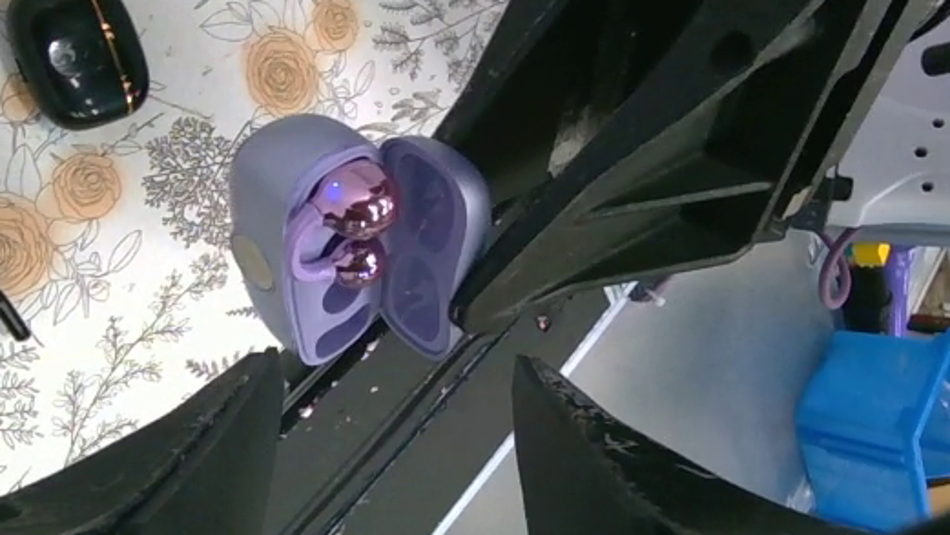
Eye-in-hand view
[INFO] width of the lilac pebble-shaped case at <318, 313> in scene (centimetres): 5.6
[INFO] farther from lens, the lilac pebble-shaped case at <318, 313> or the glossy black charging case at <75, 42>: glossy black charging case
